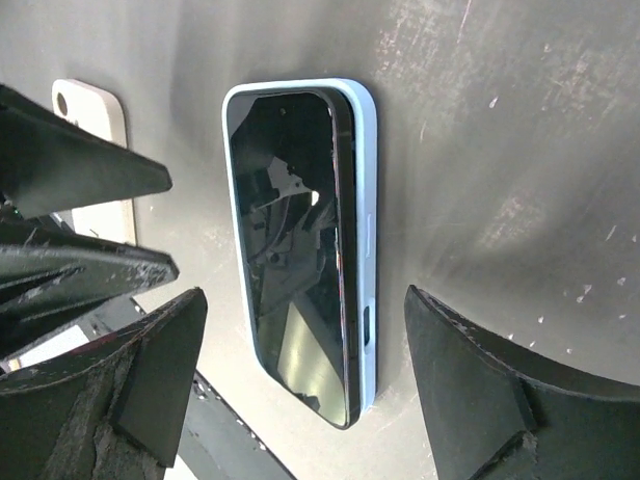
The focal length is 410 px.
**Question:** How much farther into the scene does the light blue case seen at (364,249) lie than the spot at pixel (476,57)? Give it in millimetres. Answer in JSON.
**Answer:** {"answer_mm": 33}

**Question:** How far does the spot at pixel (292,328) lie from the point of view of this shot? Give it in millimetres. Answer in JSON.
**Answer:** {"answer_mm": 190}

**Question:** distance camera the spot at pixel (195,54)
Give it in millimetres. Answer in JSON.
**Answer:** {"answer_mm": 197}

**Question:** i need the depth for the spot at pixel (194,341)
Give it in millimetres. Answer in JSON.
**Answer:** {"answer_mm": 136}

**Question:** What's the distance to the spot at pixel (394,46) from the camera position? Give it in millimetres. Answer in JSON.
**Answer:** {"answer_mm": 137}

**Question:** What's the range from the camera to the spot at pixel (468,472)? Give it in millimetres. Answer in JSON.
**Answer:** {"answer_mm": 89}

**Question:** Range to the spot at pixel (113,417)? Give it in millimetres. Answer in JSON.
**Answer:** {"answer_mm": 80}

